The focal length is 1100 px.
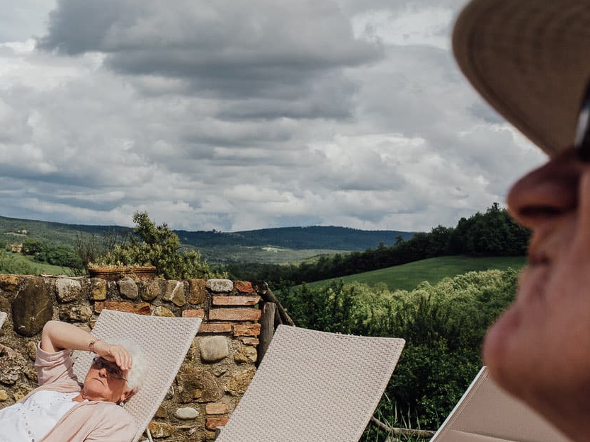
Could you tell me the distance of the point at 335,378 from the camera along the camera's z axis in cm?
489

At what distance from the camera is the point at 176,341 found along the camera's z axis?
5451 mm

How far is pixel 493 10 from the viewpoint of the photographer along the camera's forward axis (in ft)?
3.11

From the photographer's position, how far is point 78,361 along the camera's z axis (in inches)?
223

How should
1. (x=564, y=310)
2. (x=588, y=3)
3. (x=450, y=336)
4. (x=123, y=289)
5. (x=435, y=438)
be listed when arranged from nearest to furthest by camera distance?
1. (x=564, y=310)
2. (x=588, y=3)
3. (x=435, y=438)
4. (x=123, y=289)
5. (x=450, y=336)

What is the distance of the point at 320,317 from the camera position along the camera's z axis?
29.8 ft

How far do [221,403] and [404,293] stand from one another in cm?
620

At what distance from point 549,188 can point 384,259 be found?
1574 cm

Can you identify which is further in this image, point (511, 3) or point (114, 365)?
point (114, 365)

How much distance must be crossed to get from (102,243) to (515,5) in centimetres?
994

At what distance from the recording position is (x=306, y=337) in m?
5.18

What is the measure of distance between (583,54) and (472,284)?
12824mm

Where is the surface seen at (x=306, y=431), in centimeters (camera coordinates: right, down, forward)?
(5, 91, 478)

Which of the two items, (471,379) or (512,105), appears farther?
(471,379)

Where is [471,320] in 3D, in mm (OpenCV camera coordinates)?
(1541, 876, 9873)

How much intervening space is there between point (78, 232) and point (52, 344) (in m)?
4.83

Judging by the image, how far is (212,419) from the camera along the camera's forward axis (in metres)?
7.30

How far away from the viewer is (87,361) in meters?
5.65

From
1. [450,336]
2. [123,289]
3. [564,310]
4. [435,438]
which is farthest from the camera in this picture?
[450,336]

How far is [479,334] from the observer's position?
9.16 metres

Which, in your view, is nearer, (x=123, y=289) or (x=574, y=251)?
(x=574, y=251)

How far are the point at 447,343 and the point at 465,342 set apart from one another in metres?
0.15

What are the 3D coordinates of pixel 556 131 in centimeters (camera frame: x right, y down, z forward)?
(25, -9, 111)
